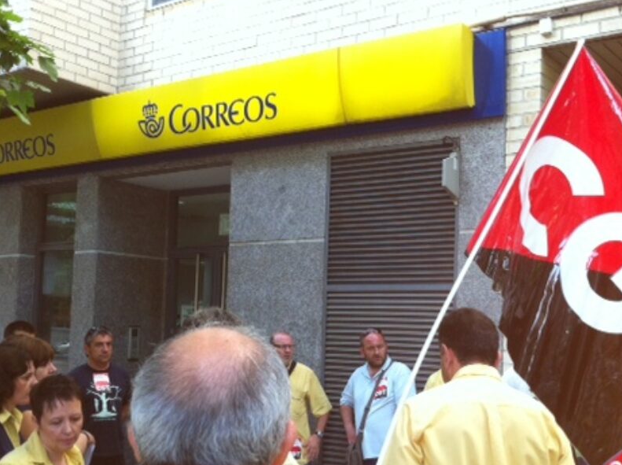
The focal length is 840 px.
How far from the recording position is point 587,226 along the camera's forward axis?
110 inches

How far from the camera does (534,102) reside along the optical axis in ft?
19.8

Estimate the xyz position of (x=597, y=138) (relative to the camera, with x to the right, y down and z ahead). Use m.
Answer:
(0.99, -0.32, 2.87)

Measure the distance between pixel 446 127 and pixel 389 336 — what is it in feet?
5.66

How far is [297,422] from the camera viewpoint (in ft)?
21.9

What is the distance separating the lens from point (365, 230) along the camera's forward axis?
22.9ft

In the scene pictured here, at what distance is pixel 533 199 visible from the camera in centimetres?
293

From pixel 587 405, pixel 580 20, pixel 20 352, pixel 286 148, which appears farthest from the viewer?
pixel 286 148

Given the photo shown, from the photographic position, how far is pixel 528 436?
2.66 meters

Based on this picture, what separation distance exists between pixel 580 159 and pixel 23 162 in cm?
775

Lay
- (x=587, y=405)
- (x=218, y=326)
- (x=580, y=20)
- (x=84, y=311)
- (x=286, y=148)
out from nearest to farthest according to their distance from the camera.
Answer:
1. (x=218, y=326)
2. (x=587, y=405)
3. (x=580, y=20)
4. (x=286, y=148)
5. (x=84, y=311)

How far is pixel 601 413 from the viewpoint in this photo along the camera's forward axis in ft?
8.89

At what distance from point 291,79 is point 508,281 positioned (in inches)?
180

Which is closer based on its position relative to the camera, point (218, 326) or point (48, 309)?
point (218, 326)

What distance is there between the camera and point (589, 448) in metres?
2.71

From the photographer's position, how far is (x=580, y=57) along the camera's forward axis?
3.02 meters

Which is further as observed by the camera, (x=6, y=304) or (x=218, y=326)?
(x=6, y=304)

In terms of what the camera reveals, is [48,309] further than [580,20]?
Yes

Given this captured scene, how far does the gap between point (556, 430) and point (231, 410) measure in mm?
1630

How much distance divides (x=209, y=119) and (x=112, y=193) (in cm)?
195

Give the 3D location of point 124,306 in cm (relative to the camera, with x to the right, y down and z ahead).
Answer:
(-201, 80, 914)

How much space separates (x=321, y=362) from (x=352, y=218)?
1246 millimetres

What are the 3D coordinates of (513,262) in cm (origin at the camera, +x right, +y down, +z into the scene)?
(71, 10, 288)
